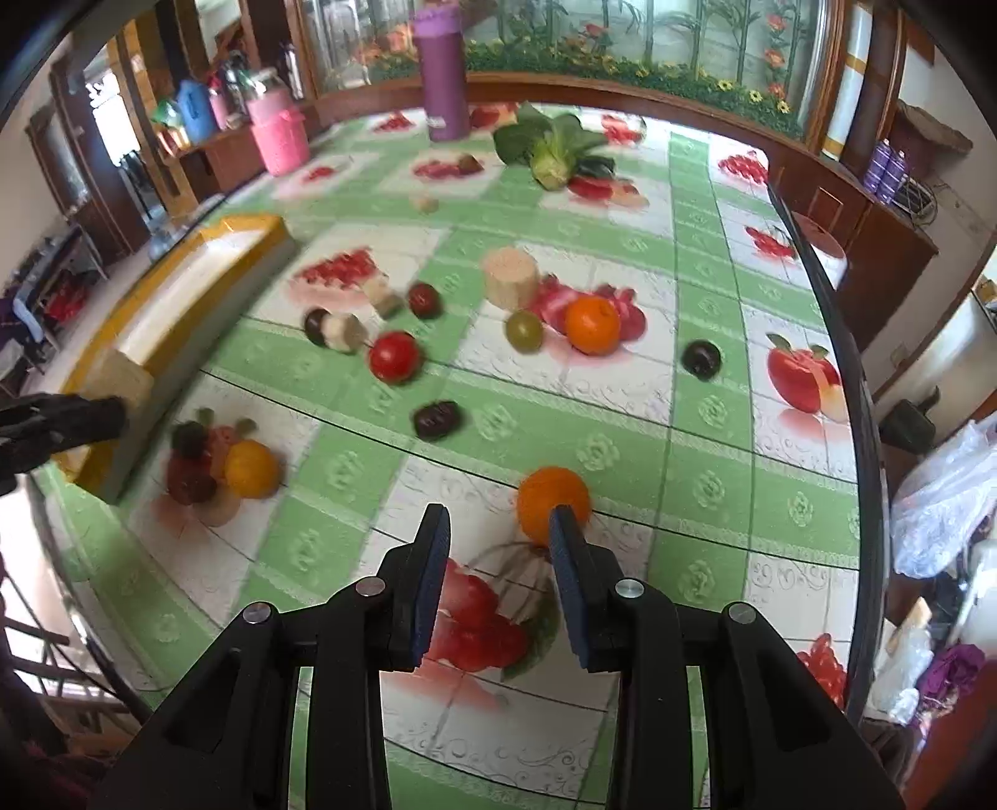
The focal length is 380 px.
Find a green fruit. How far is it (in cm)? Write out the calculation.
Location: (524, 330)
Endpoints: (524, 309), (524, 352)
Apparent size = 352 - 309 = 43 px
True size ~ 2.6 cm
Depth = focal length * true size / apparent size = 380 * 2.6 / 43 = 23.0 cm
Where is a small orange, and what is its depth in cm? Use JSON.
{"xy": [250, 462], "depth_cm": 17.2}
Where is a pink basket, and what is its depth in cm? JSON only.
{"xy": [281, 139], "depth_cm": 39.7}
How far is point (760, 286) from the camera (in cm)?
26.7
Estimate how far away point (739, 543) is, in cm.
16.5
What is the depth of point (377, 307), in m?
0.237
